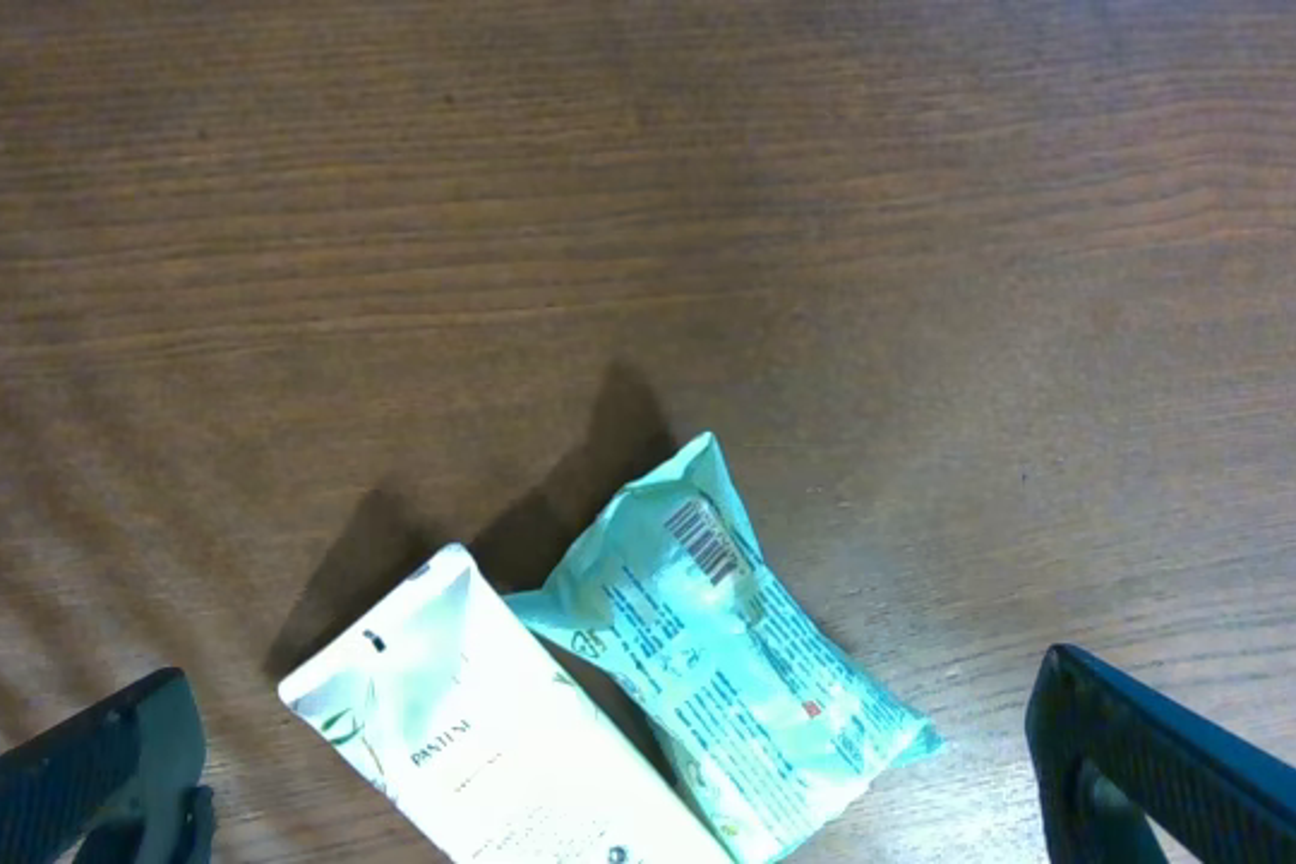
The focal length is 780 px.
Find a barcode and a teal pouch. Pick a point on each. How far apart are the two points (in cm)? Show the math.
Barcode: pixel (694, 526), depth ≈ 22.0 cm
Teal pouch: pixel (661, 601), depth ≈ 21.5 cm
Gap in the image plane ≈ 2.2 cm
Depth gap = 22.0 - 21.5 = 0.5 cm
Straight-line distance = sqrt(gap in the image plane^2 + depth gap^2) = sqrt(2.2^2 + 0.5^2) = 2.3 cm
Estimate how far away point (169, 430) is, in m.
0.22
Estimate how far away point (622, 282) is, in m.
0.23
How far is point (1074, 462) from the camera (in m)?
0.27
